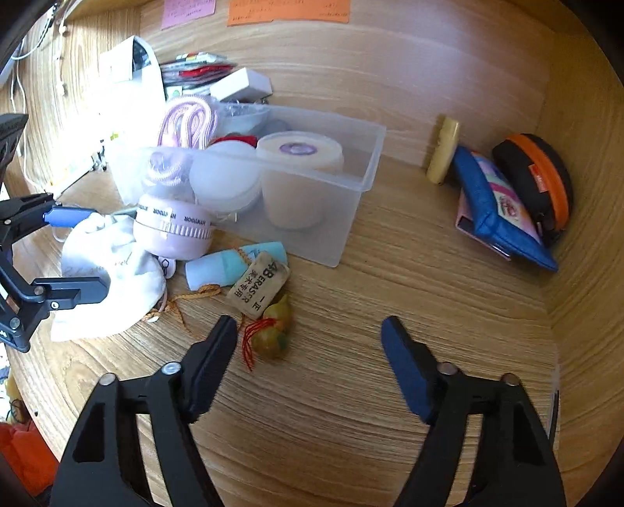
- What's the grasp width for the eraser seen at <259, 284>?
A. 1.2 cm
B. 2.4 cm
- B
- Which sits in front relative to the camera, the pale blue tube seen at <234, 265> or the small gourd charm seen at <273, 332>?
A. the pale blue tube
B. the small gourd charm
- B
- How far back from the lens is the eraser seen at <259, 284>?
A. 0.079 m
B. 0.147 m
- B
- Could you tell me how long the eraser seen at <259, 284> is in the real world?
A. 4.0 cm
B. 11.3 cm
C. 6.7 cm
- A
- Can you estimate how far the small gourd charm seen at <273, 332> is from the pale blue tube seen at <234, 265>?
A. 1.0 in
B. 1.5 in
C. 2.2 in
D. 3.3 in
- C
